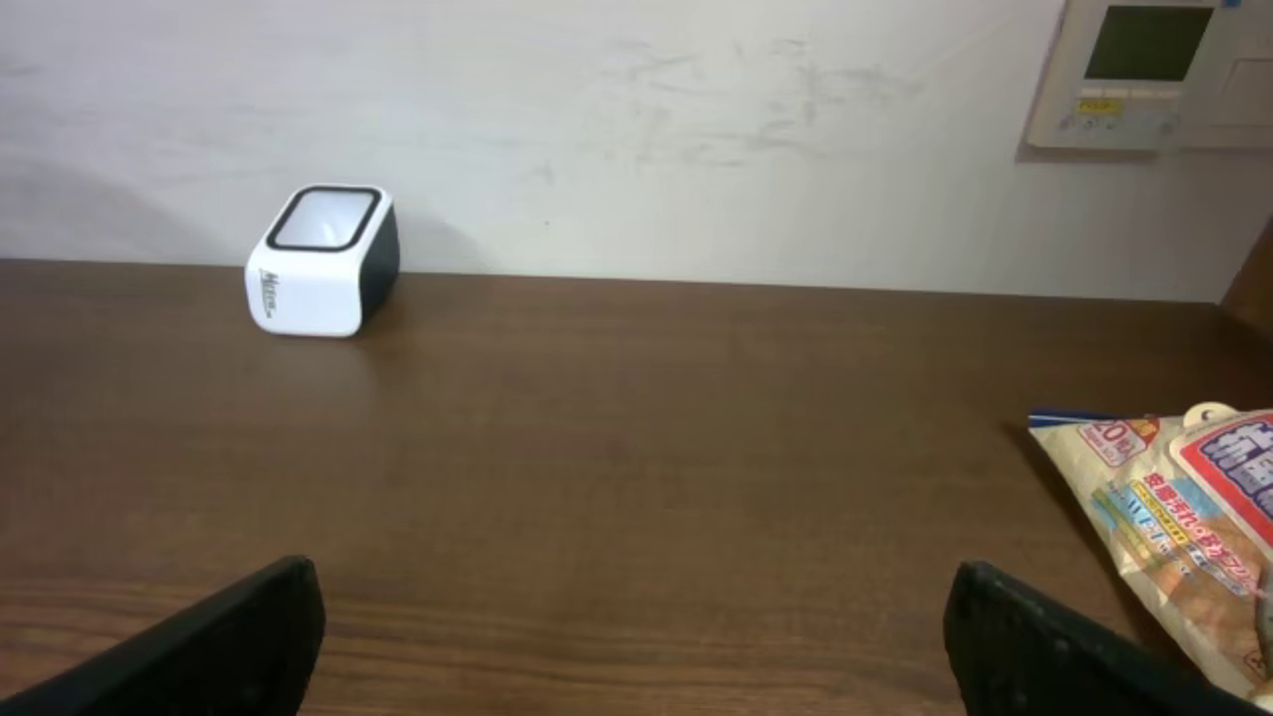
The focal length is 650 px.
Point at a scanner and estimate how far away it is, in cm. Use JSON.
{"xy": [321, 261], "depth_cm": 49.0}
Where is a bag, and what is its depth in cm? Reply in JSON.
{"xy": [1174, 506], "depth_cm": 30.8}
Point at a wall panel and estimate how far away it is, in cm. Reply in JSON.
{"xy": [1156, 70], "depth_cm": 52.5}
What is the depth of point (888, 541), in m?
0.338
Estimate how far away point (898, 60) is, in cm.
53.7
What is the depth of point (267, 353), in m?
0.491
